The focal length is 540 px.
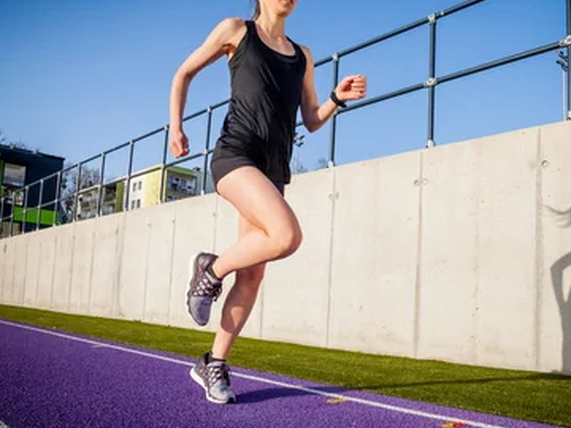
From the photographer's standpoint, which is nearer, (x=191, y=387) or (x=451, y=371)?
(x=191, y=387)

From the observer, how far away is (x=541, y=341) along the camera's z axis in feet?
14.5

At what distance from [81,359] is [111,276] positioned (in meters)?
9.22

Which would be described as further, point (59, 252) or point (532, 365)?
point (59, 252)

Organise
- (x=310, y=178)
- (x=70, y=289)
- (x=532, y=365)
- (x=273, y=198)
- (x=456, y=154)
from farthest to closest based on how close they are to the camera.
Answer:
1. (x=70, y=289)
2. (x=310, y=178)
3. (x=456, y=154)
4. (x=532, y=365)
5. (x=273, y=198)

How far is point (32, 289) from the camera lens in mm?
19134

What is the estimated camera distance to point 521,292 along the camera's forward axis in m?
4.61

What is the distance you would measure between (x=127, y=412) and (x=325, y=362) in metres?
2.81

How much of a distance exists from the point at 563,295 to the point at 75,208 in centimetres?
1498

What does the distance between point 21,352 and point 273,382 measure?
2671 mm

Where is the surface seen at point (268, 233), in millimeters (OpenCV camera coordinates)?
(-72, 93, 2589)

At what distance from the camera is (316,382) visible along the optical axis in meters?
3.72

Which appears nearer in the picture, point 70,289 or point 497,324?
point 497,324

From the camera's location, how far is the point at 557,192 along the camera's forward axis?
175 inches

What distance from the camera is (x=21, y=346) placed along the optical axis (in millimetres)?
5653

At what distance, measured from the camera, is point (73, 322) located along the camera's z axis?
1042cm

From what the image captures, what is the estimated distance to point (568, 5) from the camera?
461 cm

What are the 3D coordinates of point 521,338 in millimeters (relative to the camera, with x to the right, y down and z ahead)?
(2089, 1110, 4571)

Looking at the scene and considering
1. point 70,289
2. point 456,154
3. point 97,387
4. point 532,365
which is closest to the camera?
point 97,387

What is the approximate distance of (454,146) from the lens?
18.1 feet

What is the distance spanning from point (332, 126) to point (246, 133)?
4766 mm

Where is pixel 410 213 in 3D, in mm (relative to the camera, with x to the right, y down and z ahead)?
(1399, -8, 5897)

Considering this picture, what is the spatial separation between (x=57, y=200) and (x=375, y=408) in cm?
1600
